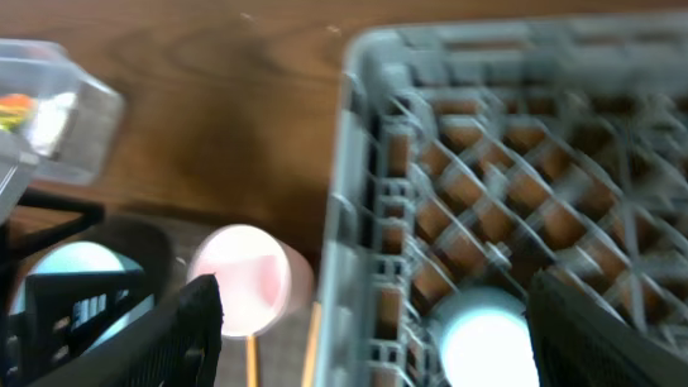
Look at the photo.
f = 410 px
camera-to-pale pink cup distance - 33 cm.
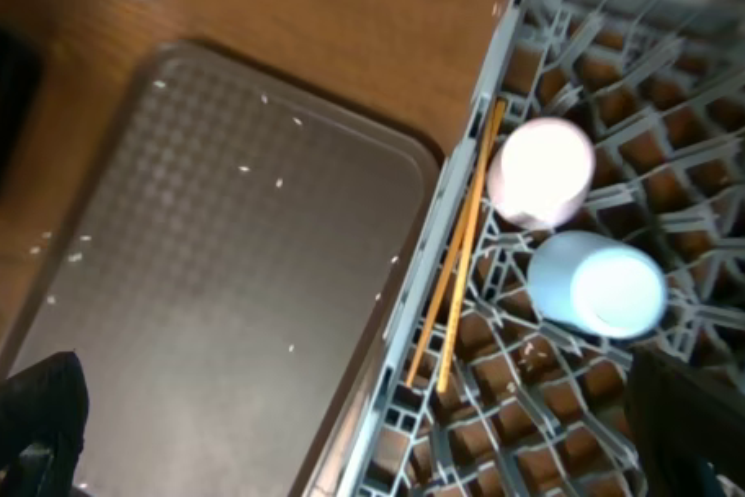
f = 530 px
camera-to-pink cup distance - 34 cm.
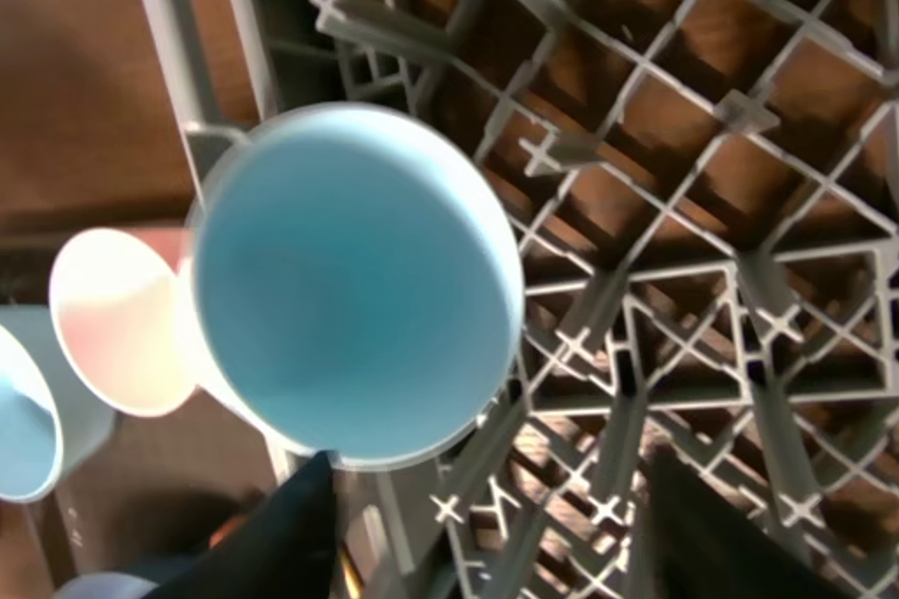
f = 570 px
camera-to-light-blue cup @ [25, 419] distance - 37 cm.
